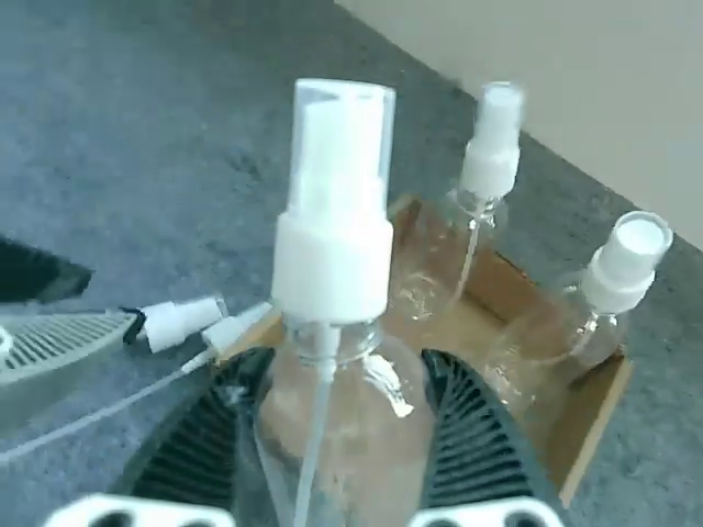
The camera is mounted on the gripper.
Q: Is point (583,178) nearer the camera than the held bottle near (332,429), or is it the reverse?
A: The held bottle near (332,429)
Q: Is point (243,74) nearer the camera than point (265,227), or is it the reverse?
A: Point (265,227)
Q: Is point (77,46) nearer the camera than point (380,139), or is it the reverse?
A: Point (380,139)
